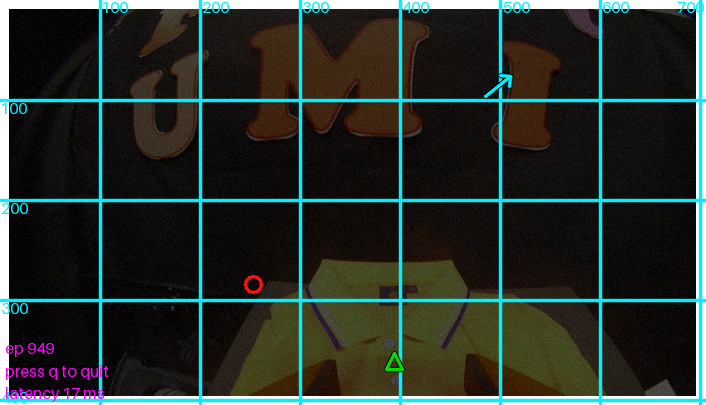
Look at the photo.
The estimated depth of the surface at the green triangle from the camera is 17 cm.
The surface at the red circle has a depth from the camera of 74 cm.
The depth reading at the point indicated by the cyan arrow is 48 cm.
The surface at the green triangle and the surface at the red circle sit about 67 cm from each other.
